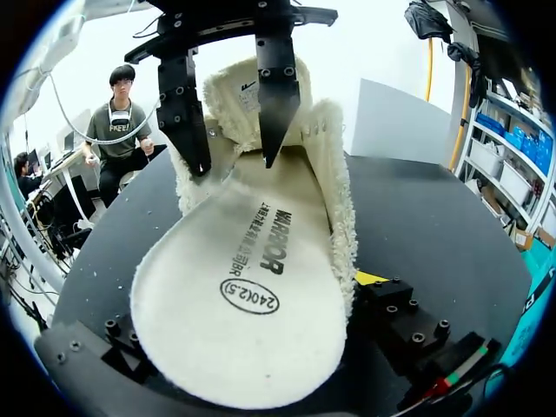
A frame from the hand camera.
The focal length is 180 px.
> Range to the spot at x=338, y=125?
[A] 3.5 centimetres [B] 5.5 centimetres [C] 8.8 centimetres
C
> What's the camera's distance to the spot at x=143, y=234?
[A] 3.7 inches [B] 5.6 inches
B
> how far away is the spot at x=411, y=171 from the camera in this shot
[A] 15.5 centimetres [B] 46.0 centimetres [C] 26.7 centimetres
C
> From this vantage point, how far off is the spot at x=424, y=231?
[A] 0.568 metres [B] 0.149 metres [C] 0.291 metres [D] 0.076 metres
B
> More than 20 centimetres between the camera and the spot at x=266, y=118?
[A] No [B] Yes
A
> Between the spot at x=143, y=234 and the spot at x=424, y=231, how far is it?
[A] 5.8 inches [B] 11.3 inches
B
